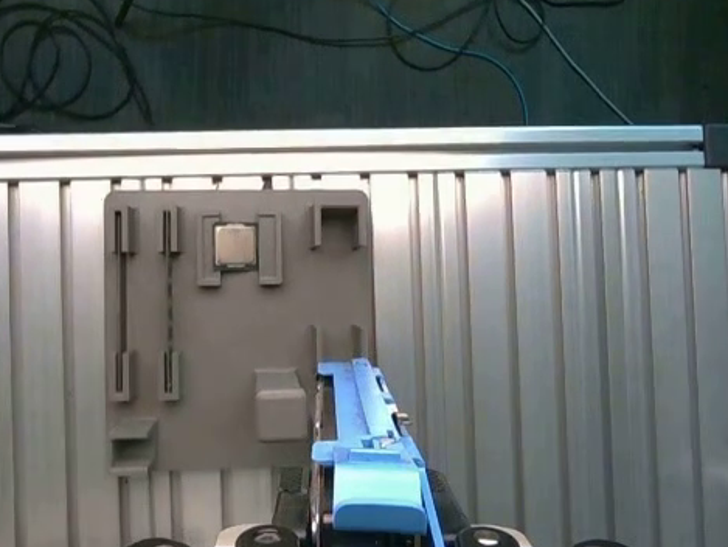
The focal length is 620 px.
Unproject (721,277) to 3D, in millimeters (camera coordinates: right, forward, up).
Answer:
(310, 551, -3)

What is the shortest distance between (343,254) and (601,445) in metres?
0.272

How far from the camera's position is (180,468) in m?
0.472

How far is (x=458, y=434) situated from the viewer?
514mm

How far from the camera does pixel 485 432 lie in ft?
1.697

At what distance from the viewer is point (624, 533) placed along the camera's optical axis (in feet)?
1.751

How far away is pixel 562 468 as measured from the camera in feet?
1.728

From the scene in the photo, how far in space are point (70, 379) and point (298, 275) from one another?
7.73 inches

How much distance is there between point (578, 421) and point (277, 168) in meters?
0.328

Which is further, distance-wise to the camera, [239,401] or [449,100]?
[449,100]

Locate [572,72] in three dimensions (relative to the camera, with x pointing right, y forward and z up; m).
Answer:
(0.482, 1.442, 0.468)

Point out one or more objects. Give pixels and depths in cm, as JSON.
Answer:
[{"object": "grey fixture plate", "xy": [241, 328], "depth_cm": 47.8}]

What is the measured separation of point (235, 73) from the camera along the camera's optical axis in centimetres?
131.8

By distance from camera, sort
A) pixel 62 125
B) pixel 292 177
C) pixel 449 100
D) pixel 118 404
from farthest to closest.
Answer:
pixel 449 100 → pixel 62 125 → pixel 292 177 → pixel 118 404

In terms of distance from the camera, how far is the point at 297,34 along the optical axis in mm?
1340

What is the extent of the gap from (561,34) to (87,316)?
1.320m

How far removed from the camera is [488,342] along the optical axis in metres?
0.519

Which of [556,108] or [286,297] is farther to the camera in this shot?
[556,108]
